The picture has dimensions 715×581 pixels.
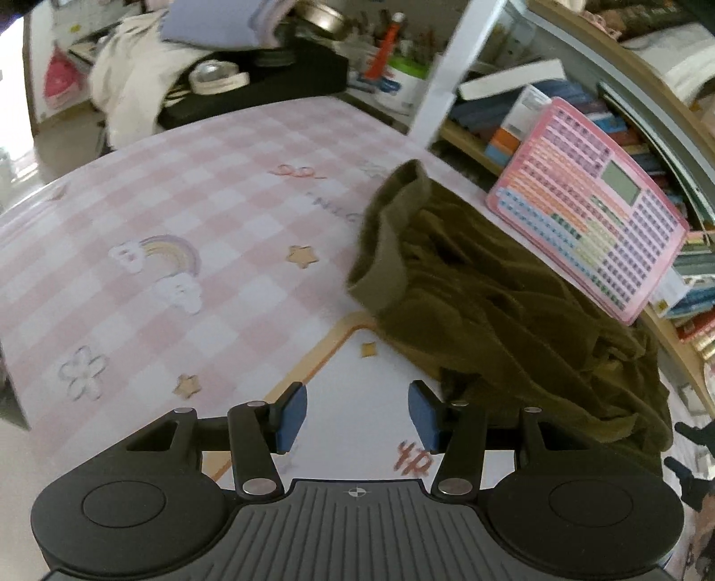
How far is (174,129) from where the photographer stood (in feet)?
1.085

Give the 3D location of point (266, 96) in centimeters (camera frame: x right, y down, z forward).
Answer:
(-13.7, -31.7, 41.4)

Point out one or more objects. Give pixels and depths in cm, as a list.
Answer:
- olive-green garment (491, 313): 26.2 cm
- pink keyboard toy (594, 214): 38.3 cm

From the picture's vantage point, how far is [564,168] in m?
0.379

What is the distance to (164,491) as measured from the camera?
0.052 metres

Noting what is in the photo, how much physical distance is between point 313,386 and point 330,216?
0.173 metres

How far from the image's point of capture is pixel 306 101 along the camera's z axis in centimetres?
47.0

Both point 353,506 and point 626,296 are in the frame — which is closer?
point 353,506

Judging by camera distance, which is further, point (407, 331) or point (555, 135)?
point (555, 135)

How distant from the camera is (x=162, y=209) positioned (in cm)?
25.6

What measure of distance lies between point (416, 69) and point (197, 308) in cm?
54.0

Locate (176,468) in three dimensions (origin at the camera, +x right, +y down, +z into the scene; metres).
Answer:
(-0.041, 0.036, 0.061)

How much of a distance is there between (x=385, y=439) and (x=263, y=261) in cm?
16.4

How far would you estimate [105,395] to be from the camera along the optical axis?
162 millimetres

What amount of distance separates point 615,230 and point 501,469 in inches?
15.44

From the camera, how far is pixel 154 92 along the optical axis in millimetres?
327

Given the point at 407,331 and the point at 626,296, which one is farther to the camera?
the point at 626,296

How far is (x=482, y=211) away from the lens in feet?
1.402
